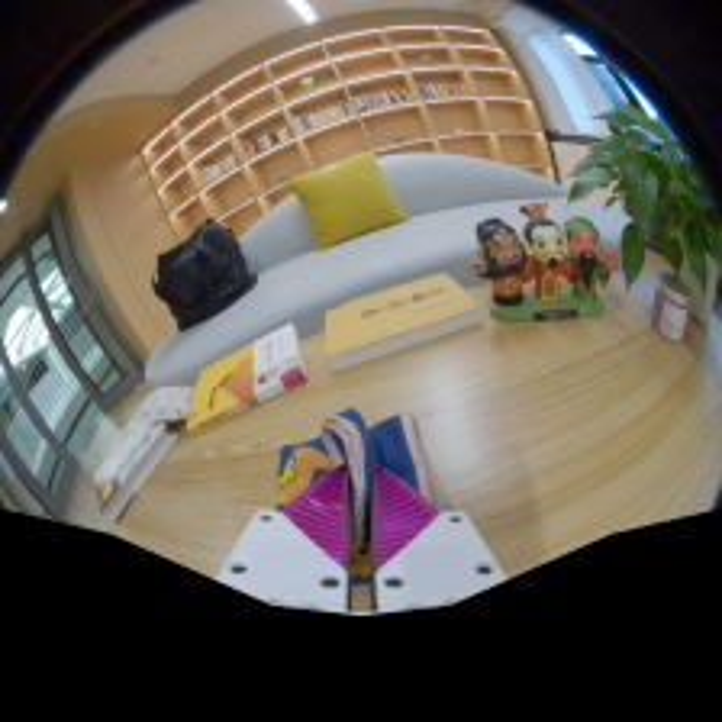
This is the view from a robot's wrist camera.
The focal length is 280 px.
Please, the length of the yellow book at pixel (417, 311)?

8.1 in

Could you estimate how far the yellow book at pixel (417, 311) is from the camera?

14.2 in

